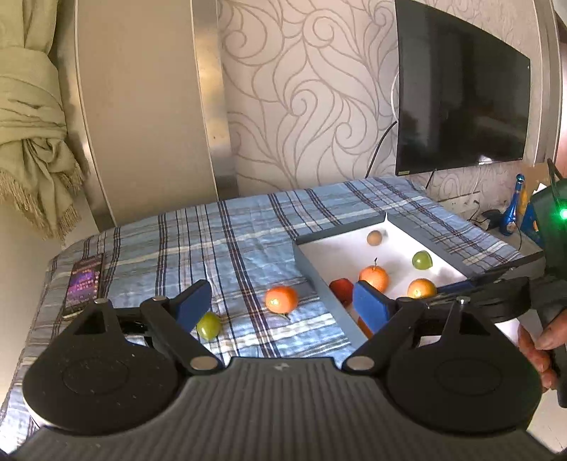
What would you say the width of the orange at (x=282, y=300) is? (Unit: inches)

roughly 1.5 in

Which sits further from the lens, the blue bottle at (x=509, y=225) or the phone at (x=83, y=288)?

the blue bottle

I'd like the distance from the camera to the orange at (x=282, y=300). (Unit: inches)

roughly 11.5 in

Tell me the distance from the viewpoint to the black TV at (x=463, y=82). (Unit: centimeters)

roughly 62.5 cm

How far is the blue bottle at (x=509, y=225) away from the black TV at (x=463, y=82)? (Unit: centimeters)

roughly 76.3 cm

